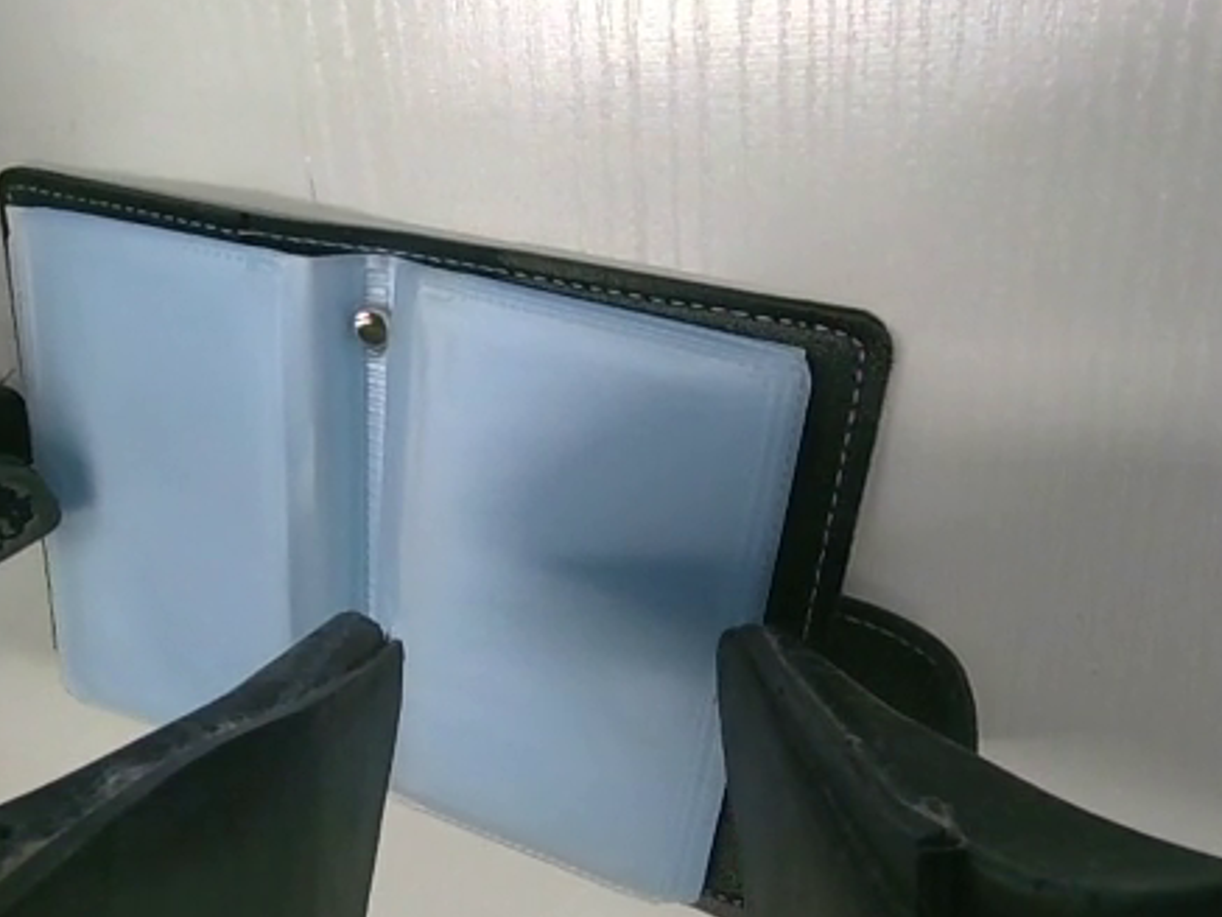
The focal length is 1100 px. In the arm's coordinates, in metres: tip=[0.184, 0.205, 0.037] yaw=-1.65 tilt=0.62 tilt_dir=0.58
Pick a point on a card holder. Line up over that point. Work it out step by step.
Card holder: pixel (541, 479)
Spot straight below the gripper: (617, 577)
Gap right in the image ≈ -0.013 m
Gap up in the image ≈ 0.014 m
Image right, in the arm's axes = (cos(yaw), sin(yaw)) = (cos(-1.65), sin(-1.65)) = (-0.079, -0.997)
Image up, in the arm's axes = (-sin(yaw), cos(yaw)) = (0.997, -0.079)
Move = gap right * image right + gap up * image up = -0.013 * (-0.079, -0.997) + 0.014 * (0.997, -0.079) = (0.015, 0.012) m
Goal = tip + move = (0.184, 0.205) + (0.015, 0.012) = (0.199, 0.217) m
Distance to move = sqrt(0.015^2 + 0.012^2) = 0.019 m
Already lined up (within 0.02 m)? 0.019 < 0.02, so yes
